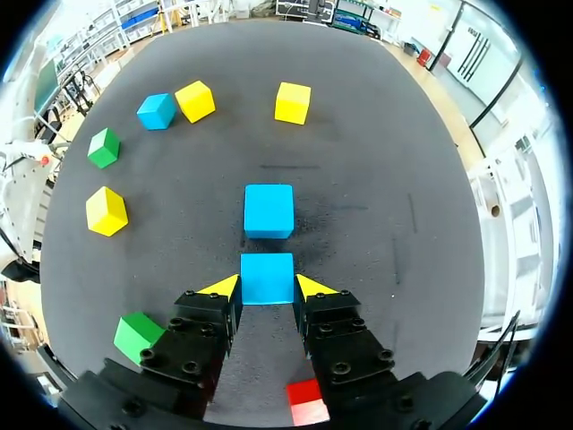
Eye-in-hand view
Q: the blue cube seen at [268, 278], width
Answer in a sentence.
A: In reality, the blue cube seen at [268, 278] is 3.0 cm wide.
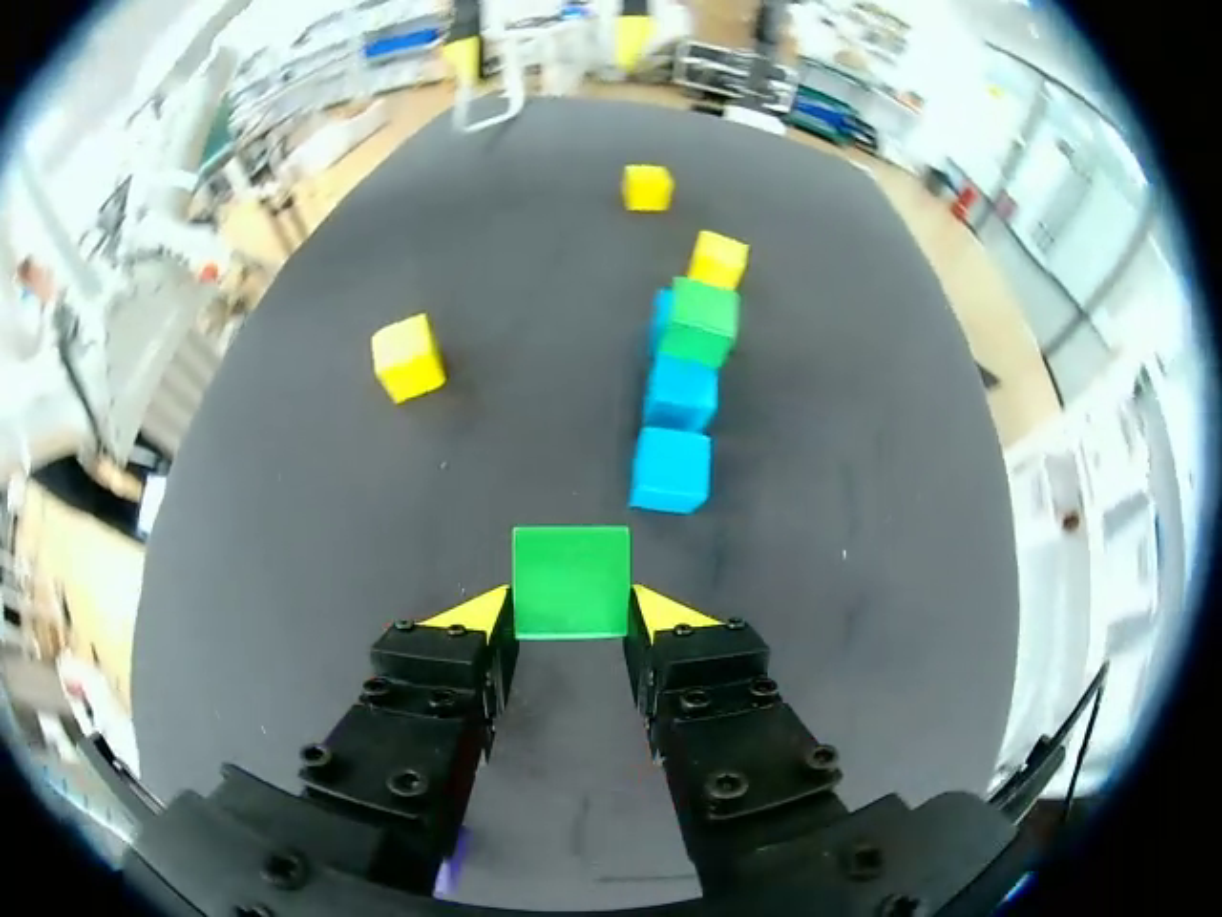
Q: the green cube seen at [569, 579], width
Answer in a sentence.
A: In reality, the green cube seen at [569, 579] is 3.0 cm wide.
